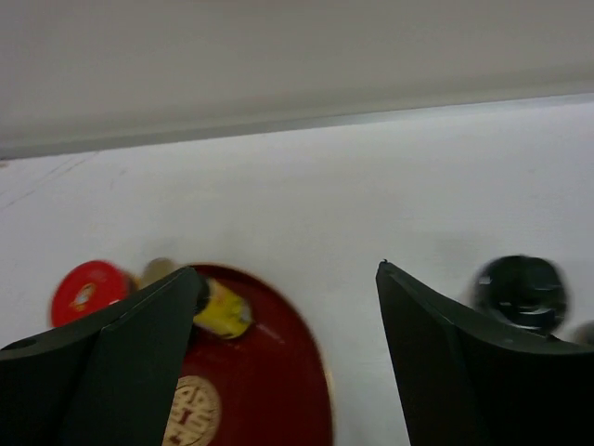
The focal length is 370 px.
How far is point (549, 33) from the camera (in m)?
0.360
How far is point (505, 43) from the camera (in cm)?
37.3
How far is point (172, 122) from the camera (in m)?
0.539
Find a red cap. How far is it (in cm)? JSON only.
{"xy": [96, 283], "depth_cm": 28.2}
